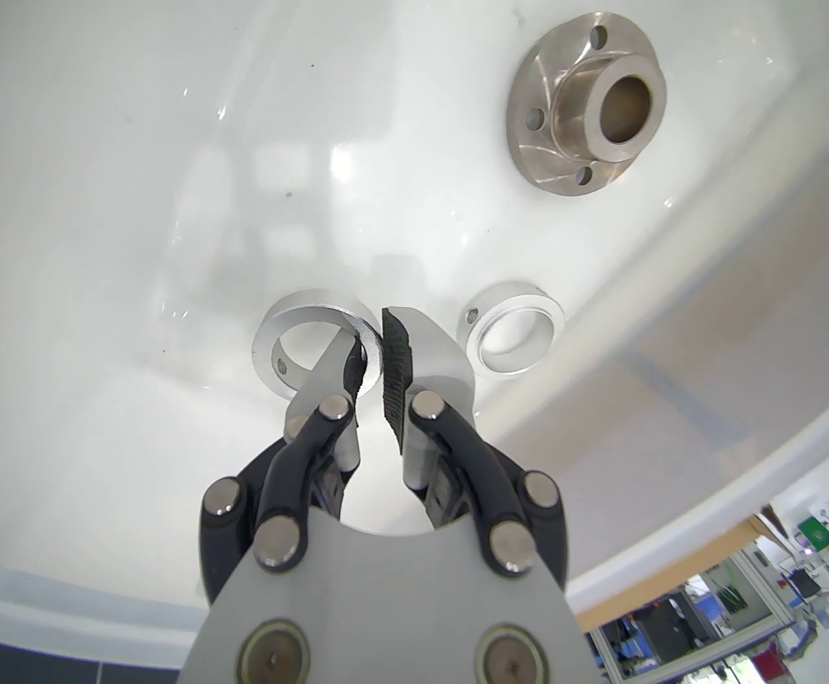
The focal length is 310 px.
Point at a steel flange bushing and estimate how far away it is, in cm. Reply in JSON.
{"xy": [587, 124], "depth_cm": 9.0}
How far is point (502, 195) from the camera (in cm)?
12.0
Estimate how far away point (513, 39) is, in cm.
9.2
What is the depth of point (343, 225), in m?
0.117
